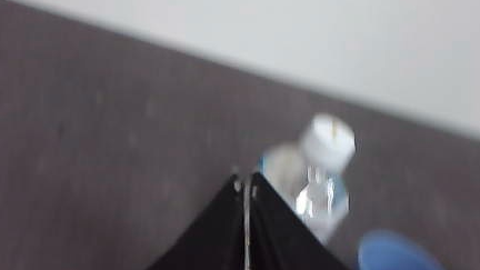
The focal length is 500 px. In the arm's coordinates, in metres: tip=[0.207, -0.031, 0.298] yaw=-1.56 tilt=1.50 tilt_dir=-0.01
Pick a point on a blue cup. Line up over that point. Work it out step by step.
Blue cup: at (396, 267)
Where the gripper would land: below the picture
Error right in the picture ≈ 0.198 m
Error up in the picture ≈ 0.210 m
Picture right, in the arm's axes = (cos(yaw), sin(yaw)) = (cos(-1.56), sin(-1.56)) = (0.011, -1.000)
Picture up, in the arm's axes = (-sin(yaw), cos(yaw)) = (1.000, 0.011)
Move = error right · picture right + error up · picture up = 0.198 · (0.011, -1.000) + 0.210 · (1.000, 0.011) = (0.212, -0.196) m
New position = tip + move = (0.207, -0.031) + (0.212, -0.196) = (0.419, -0.227) m
Length of the move = √(0.212² + (-0.196)²) = 0.289 m
Lined up to begin with (within 0.02 m)? 0.289 ≥ 0.02, so no
